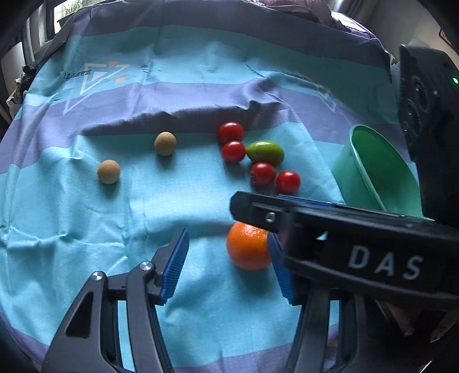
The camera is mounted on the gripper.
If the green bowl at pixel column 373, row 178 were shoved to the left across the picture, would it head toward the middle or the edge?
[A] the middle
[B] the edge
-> A
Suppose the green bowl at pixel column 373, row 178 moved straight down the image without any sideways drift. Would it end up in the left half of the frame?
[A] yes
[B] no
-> B
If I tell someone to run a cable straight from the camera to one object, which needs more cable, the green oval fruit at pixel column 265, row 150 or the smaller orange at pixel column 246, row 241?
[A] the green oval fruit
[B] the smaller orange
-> A
